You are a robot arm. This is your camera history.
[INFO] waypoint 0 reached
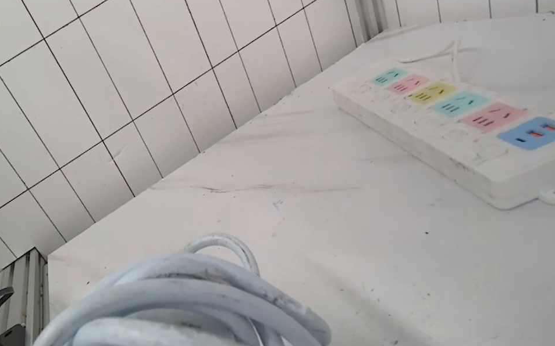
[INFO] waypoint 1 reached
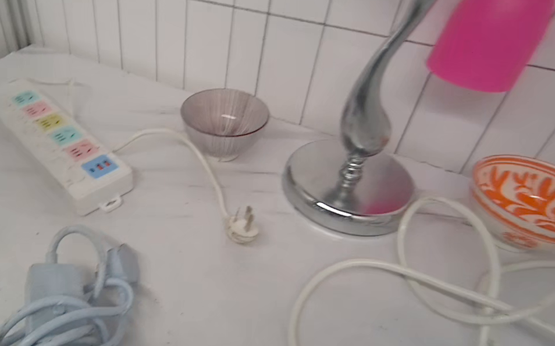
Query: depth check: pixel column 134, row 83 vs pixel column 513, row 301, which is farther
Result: pixel column 134, row 83
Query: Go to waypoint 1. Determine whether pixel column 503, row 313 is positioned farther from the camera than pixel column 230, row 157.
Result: no
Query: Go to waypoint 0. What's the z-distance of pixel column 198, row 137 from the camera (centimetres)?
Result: 70.0
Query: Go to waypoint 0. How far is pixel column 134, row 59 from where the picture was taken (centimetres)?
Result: 60.5
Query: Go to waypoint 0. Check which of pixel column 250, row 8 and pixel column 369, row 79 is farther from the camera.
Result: pixel column 250, row 8
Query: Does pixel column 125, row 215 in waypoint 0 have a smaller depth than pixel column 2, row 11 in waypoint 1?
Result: yes
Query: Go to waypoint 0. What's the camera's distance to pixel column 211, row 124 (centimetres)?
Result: 70.8
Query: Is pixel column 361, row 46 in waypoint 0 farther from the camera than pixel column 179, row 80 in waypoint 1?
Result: yes
